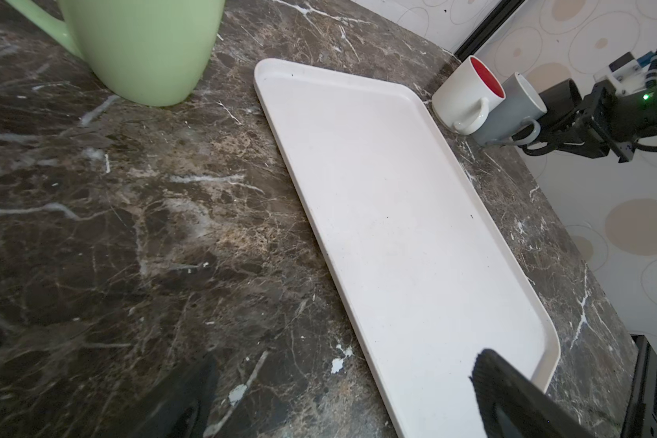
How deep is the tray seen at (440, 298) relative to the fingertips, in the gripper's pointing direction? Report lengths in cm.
Approx. 13.3 cm
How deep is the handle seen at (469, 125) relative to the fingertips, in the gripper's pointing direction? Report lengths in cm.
Approx. 35.8 cm
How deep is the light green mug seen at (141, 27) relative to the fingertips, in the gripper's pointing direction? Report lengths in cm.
Approx. 10.2 cm
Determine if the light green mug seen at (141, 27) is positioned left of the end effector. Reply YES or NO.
YES
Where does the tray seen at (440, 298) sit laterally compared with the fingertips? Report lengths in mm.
96 mm to the right
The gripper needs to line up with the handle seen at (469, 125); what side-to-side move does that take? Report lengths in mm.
199 mm to the right
